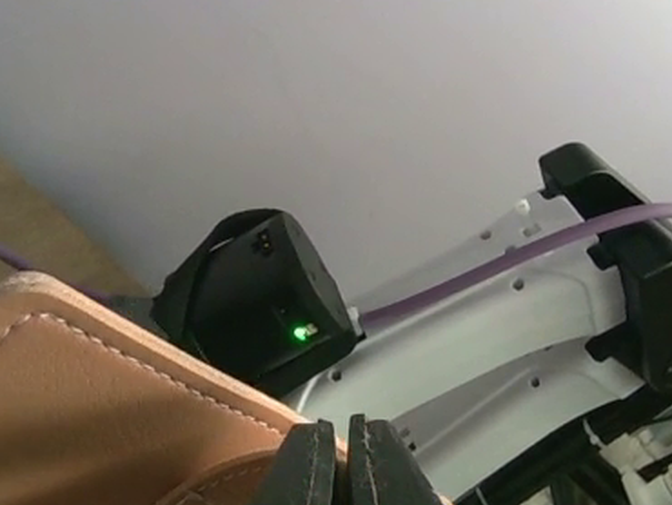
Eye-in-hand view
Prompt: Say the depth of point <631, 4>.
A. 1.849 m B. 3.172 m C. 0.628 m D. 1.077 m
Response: C

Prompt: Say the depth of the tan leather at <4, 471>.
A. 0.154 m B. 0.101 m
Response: B

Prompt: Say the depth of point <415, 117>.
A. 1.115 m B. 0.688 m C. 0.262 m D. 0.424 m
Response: B

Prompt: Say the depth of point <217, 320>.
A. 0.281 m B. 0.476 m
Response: A

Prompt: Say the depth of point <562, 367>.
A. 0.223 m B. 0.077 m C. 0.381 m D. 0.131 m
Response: C

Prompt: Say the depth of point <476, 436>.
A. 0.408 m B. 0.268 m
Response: A

